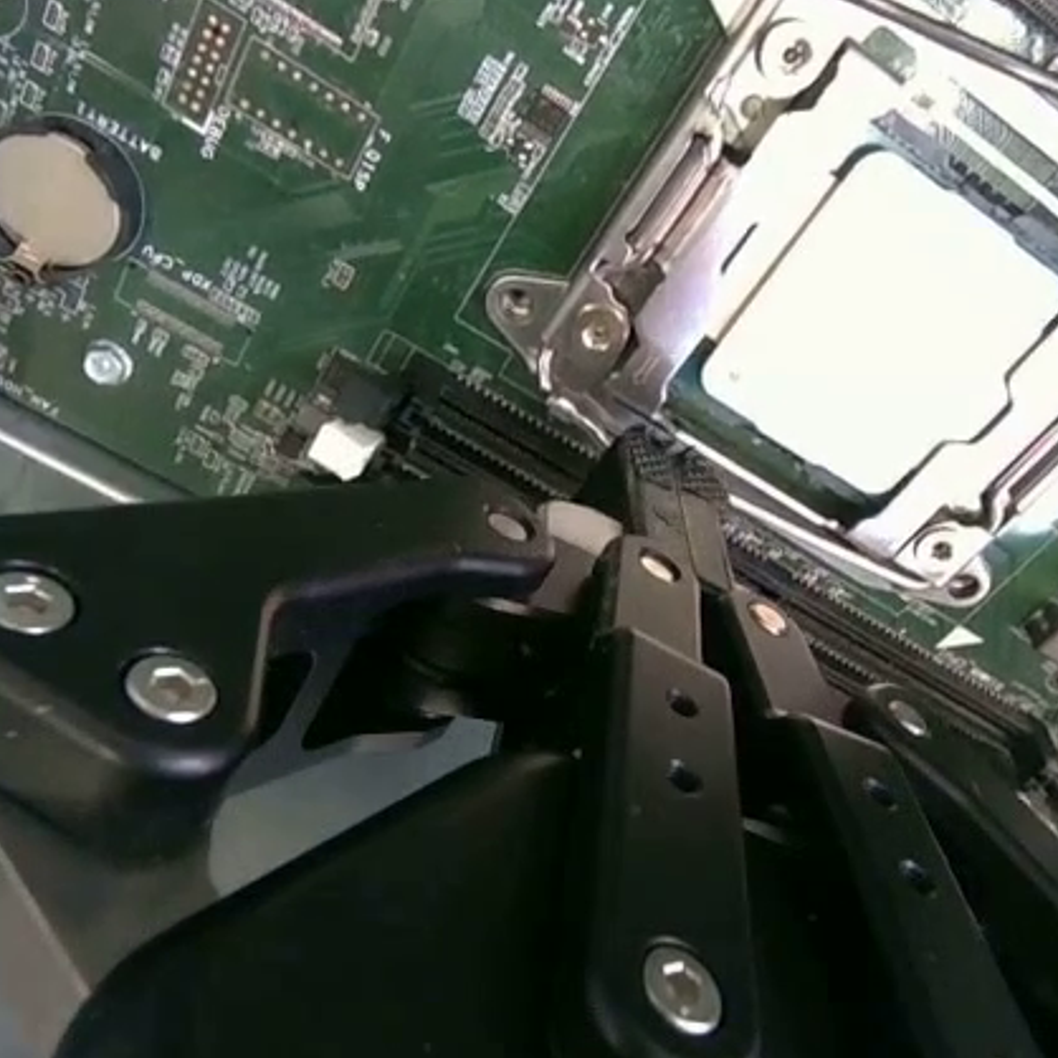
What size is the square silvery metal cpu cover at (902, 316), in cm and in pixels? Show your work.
Actual size ≈ 4.3 cm
Edges: (799, 455), (979, 214)
Size in pixels = sqrt((979 - 799)^2 + (455 - 214)^2) = 301 px
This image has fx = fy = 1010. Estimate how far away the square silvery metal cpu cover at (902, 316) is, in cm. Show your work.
Distance from the camera = focal length * actual size / size in pixels = 1010 * 4.3 / 301 = 14.4 cm
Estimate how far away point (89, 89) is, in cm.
14.4
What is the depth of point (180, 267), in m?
0.16
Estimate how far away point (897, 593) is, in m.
0.18
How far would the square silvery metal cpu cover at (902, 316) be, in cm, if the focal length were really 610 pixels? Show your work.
Distance from the camera = focal length * actual size / size in pixels = 610 * 4.3 / 301 = 8.7 cm
